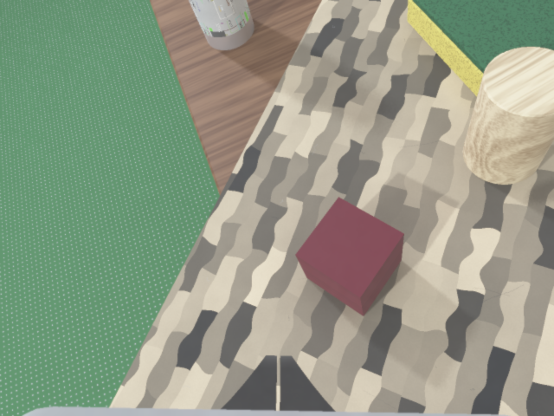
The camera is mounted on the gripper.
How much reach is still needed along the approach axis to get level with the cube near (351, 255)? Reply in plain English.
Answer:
The cube near (351, 255) is 109 mm ahead.
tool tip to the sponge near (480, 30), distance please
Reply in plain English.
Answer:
279 mm.
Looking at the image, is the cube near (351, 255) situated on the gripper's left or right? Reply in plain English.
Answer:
Looks like right.
